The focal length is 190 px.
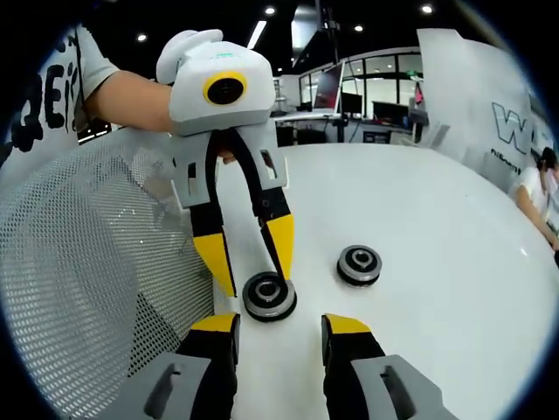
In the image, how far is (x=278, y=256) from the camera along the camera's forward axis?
5.25 inches

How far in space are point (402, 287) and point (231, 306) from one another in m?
0.157

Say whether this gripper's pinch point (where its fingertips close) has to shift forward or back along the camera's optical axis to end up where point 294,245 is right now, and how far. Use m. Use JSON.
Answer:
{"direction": "forward", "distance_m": 0.074}

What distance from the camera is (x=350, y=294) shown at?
0.472ft

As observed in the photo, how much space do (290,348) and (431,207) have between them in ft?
0.978

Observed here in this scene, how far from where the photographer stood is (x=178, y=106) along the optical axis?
0.289 feet

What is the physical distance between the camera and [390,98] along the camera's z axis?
203.5 cm

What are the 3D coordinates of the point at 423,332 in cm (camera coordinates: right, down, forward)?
(11.7, 9.0, 9.9)

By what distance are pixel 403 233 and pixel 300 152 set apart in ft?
1.257

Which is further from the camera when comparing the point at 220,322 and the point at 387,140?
the point at 387,140

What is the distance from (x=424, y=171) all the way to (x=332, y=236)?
38.9 cm

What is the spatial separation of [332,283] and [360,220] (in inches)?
4.14

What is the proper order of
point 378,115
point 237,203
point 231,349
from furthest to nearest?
point 378,115 → point 237,203 → point 231,349

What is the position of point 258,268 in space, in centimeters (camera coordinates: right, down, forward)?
(-2.3, 4.5, 17.8)

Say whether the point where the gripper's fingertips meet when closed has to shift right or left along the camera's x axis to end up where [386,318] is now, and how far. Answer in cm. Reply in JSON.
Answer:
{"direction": "right", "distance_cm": 8.2}

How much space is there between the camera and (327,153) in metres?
0.482

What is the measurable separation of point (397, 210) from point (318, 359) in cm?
22.9

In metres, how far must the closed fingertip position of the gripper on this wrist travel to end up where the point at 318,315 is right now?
0.029

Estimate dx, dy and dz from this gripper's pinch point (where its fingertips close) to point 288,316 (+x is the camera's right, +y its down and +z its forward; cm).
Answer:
(0.2, 1.3, 0.9)

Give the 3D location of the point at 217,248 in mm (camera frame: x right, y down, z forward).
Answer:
(-44, 18, 122)

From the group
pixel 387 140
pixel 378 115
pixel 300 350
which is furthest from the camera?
pixel 378 115

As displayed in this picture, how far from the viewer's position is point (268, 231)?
13.2 centimetres

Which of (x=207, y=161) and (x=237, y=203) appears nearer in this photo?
(x=207, y=161)

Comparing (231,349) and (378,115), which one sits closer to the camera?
(231,349)

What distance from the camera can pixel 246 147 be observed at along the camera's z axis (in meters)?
0.134

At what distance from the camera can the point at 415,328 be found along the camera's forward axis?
104 mm

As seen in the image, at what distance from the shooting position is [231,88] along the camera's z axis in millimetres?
91
